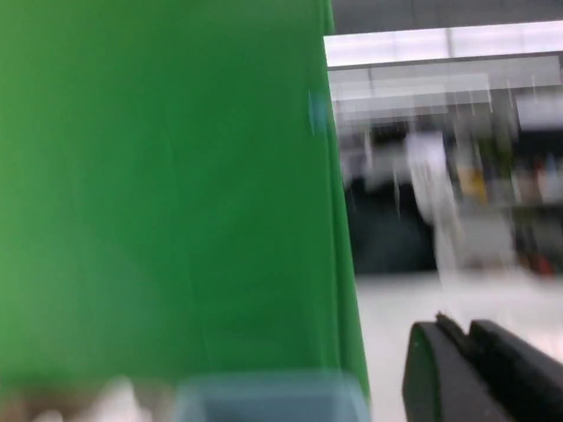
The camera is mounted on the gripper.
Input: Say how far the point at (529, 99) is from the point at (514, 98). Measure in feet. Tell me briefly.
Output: Best guess: 0.3ft.
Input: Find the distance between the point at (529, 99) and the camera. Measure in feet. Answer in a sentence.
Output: It's about 12.5ft away.
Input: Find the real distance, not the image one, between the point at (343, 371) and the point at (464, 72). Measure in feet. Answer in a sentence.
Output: They're about 11.6ft apart.
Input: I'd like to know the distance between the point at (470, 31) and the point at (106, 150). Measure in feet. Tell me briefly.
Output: Around 12.0ft.
